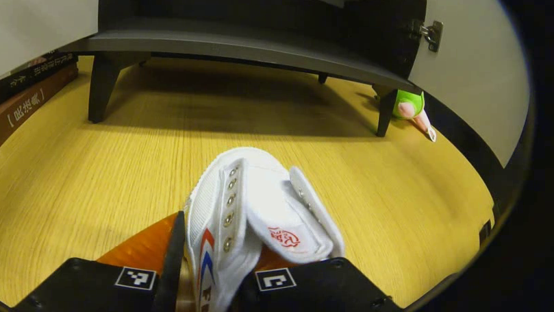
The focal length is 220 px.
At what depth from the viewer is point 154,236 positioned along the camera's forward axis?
10.2 centimetres

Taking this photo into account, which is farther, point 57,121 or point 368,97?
point 368,97

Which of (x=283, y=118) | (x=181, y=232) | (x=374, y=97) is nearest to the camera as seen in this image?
(x=181, y=232)

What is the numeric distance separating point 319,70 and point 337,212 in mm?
171

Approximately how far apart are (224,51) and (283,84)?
10.49 inches

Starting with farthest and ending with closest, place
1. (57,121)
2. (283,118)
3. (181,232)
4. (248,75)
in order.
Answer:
1. (248,75)
2. (283,118)
3. (57,121)
4. (181,232)

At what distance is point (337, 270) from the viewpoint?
8.0cm

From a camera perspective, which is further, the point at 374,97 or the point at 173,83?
the point at 374,97

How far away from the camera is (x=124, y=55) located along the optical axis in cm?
17.0

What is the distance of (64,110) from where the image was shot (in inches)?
7.42

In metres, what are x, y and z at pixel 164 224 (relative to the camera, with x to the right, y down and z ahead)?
(-0.066, 0.051, 0.118)

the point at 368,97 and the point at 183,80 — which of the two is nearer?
the point at 183,80

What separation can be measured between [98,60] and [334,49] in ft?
1.177

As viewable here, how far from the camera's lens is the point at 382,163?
0.301 m

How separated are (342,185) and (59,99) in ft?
1.380

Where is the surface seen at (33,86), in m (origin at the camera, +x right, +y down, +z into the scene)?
(-0.319, -0.093, 0.138)

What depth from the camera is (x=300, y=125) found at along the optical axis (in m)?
0.319

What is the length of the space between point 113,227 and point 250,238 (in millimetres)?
113

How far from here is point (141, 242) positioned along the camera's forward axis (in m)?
0.093

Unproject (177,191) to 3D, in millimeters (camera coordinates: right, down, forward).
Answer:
(-85, 39, 178)

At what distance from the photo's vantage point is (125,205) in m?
0.148

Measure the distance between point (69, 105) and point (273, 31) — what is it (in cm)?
37.8

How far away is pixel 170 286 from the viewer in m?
0.068
